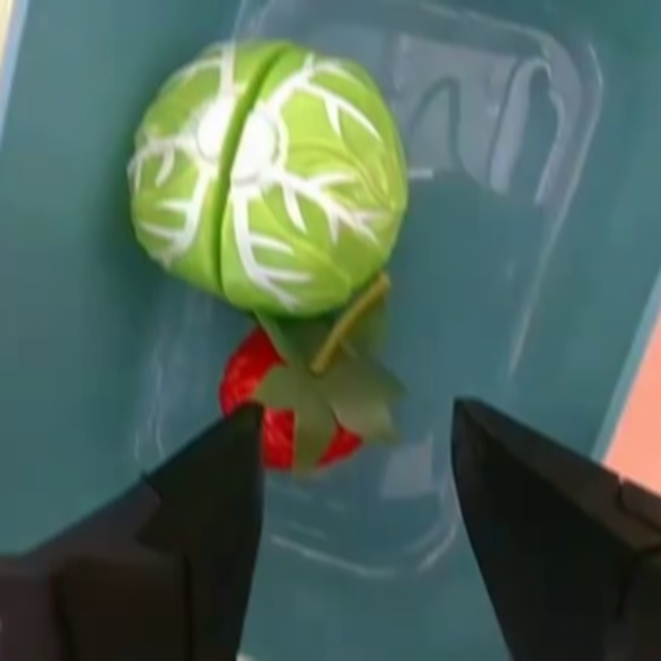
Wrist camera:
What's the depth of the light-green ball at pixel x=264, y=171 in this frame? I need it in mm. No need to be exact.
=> 99 mm.
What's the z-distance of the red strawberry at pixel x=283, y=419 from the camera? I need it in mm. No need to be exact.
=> 122 mm.
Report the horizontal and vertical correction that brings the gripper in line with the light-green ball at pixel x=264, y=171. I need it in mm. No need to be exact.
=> Left: 16 mm and up: 42 mm.
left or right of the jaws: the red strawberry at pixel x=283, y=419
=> Left.
